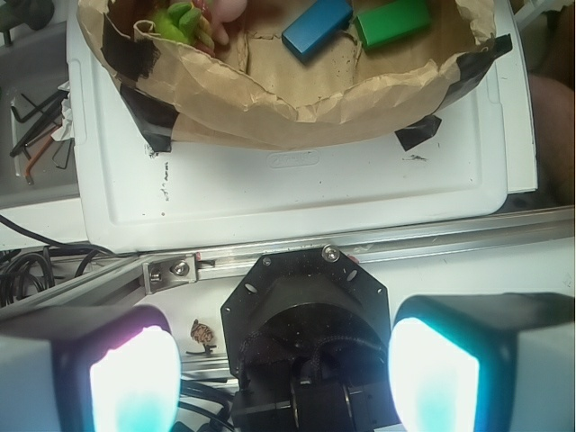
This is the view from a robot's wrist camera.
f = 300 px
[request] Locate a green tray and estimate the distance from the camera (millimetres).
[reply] not found
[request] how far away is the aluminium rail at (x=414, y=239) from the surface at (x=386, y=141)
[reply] 97 millimeters
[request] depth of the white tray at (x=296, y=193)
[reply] 283 millimeters
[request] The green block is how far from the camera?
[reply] 260 millimeters
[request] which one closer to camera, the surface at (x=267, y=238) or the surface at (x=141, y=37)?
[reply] the surface at (x=141, y=37)
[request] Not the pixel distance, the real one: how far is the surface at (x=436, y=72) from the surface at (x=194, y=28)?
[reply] 192 millimeters
